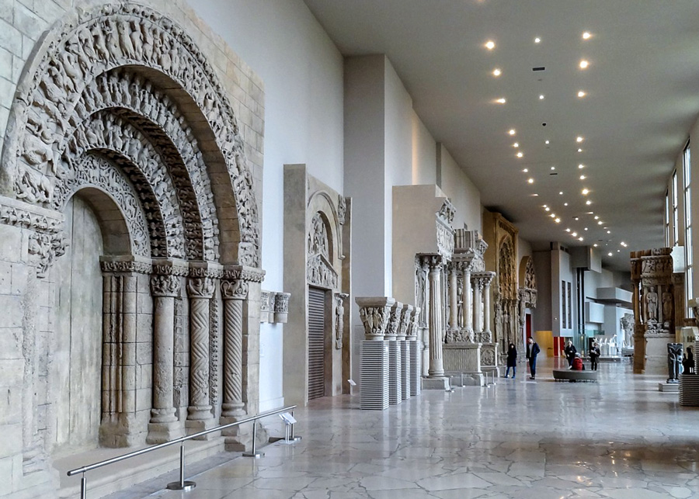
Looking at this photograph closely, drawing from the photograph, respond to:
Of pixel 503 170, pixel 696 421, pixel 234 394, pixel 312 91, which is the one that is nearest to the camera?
pixel 234 394

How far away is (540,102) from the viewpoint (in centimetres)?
2303

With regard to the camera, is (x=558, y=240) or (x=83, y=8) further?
(x=558, y=240)

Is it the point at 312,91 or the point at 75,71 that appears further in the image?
the point at 312,91

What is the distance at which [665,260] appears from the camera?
1196 inches

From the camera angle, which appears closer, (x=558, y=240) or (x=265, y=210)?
(x=265, y=210)

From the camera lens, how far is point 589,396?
1883cm

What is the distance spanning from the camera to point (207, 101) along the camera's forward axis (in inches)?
376

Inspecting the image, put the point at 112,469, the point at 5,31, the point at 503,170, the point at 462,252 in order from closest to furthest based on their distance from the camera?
1. the point at 5,31
2. the point at 112,469
3. the point at 462,252
4. the point at 503,170

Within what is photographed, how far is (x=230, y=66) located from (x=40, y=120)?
14.6 ft

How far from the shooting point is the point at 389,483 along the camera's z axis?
7707 mm

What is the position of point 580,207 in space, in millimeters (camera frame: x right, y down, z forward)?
(12121, -2200, 40031)

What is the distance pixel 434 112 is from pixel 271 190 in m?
11.1

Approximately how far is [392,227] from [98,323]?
39.9 ft

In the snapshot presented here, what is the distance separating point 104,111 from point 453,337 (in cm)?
1688

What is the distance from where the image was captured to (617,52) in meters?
19.0

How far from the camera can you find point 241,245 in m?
10.5

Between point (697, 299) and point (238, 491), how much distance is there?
15.4 metres

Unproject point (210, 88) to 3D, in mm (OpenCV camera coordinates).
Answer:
(-1744, -2033, 9602)

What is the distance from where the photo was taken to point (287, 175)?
49.5ft

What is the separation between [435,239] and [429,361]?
3771 mm

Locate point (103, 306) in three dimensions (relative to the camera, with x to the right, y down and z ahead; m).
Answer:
(-2.89, 0.67, 8.98)

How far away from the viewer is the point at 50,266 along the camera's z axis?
257 inches
